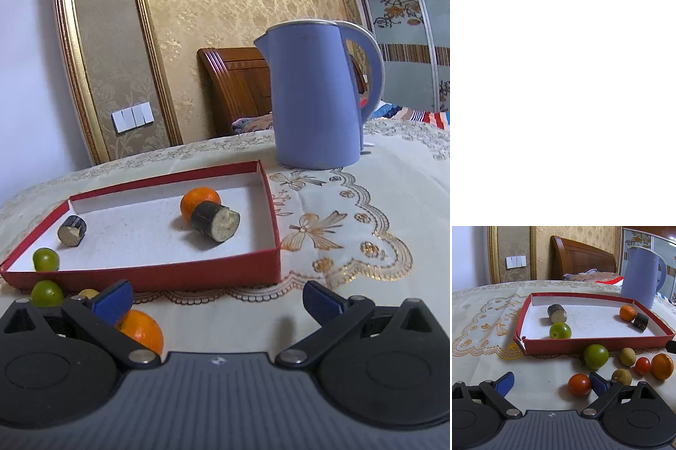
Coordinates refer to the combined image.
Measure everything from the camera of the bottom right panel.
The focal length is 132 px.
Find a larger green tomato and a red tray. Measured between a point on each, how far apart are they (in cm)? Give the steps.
Larger green tomato: pixel (595, 356), depth ≈ 15.7 cm
Red tray: pixel (596, 340), depth ≈ 17.1 cm
Offset in the image plane ≈ 2.1 cm
Depth offset = 17.1 - 15.7 = 1.4 cm
Distance = √(offset in the image plane² + depth offset²) = √(2.1² + 1.4²) = 2.5 cm
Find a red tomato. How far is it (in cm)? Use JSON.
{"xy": [579, 384], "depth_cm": 13.0}
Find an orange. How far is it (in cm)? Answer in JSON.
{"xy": [662, 366], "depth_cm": 13.8}
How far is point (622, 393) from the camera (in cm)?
8.5
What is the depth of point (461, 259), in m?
0.570
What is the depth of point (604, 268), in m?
1.676
